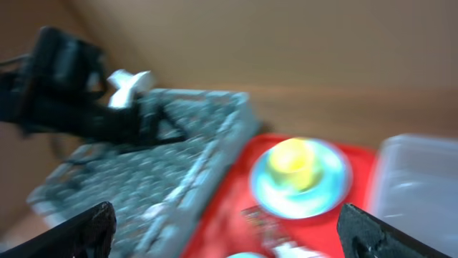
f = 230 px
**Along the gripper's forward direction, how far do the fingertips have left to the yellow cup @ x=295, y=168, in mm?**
279 mm

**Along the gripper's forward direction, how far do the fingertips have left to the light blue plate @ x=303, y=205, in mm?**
266 mm

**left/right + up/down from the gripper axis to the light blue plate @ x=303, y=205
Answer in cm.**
14.2 cm to the right, then 24.2 cm down

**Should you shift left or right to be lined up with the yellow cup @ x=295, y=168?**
right

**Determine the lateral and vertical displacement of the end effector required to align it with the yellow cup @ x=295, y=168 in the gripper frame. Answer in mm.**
121 mm to the right, then 167 mm down

